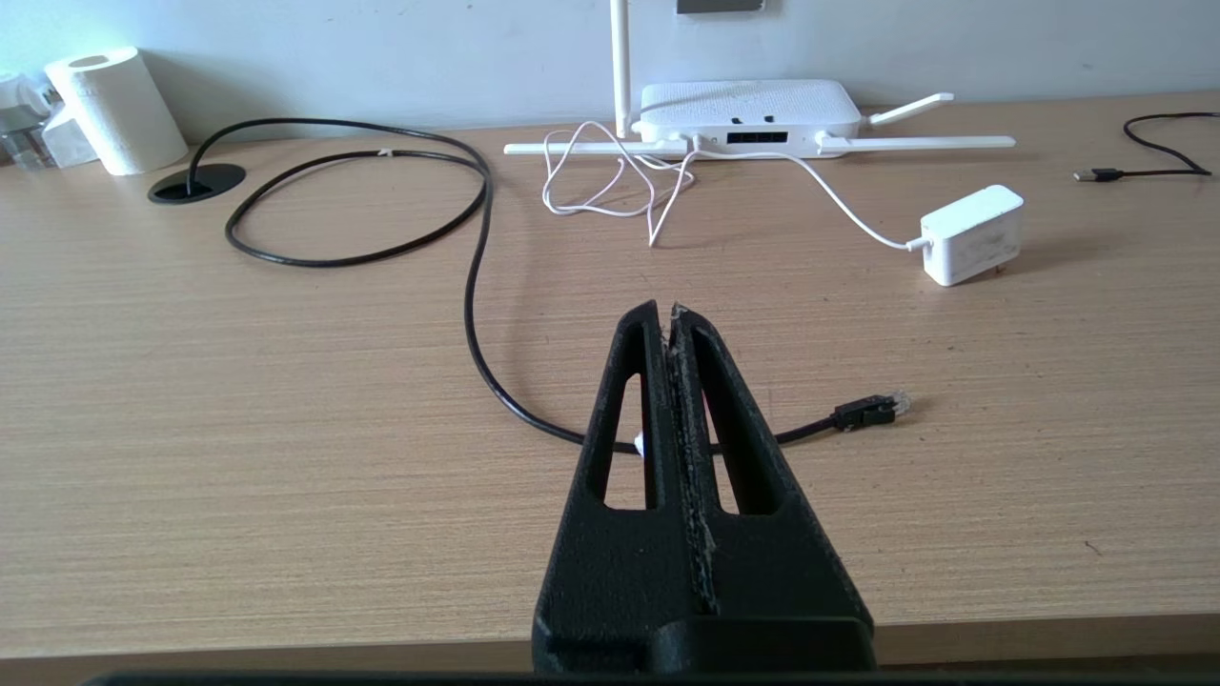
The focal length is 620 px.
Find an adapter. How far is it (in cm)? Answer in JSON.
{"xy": [972, 230], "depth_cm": 38.5}
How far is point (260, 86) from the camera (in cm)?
66.1
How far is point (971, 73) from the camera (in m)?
0.653
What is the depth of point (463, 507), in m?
0.304
